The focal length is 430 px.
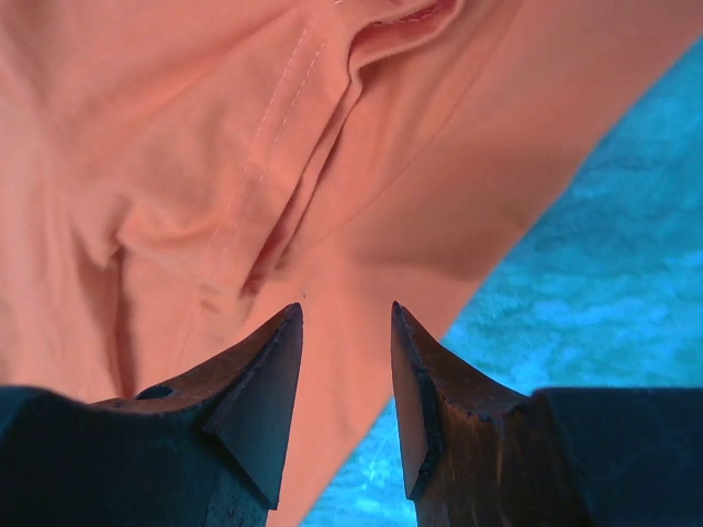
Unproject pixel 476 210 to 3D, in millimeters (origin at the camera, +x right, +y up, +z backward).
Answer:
(43, 19, -162)

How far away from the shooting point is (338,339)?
0.204 metres

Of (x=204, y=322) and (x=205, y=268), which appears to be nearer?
(x=205, y=268)

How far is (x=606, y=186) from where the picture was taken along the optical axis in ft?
0.488

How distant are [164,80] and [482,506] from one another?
15.9 cm

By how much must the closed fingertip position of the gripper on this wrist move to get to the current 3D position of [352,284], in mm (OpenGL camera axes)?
(2, 8, -37)

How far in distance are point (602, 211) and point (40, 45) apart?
20.7 cm

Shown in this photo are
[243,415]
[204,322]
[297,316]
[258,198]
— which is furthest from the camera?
[204,322]

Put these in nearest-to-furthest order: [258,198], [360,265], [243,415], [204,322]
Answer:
1. [243,415]
2. [258,198]
3. [360,265]
4. [204,322]

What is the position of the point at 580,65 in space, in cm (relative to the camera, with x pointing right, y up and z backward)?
(6.9, 6.1, -13.4)

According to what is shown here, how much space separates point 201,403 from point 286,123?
10.9cm

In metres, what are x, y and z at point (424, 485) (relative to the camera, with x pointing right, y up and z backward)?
(0.011, -0.039, -0.075)

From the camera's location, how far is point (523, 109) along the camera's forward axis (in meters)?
0.143

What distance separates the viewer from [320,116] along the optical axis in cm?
14.9

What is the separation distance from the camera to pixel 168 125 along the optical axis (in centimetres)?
14.8

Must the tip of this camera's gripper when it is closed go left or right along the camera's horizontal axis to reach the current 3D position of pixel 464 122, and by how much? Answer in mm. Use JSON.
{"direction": "right", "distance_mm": 41}

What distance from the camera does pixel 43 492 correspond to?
0.035m

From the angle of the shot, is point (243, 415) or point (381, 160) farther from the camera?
point (381, 160)

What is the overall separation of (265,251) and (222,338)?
6.2cm

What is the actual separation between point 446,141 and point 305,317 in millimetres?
101

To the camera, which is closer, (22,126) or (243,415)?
(243,415)

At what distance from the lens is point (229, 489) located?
7.1 cm

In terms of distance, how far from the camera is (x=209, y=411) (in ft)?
0.211

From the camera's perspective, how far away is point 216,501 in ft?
0.229

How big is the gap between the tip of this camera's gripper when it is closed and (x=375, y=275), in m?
0.037

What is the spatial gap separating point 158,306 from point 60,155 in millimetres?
82

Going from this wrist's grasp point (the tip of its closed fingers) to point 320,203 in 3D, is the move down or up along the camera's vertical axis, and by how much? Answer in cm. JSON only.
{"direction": "up", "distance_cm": 4.1}
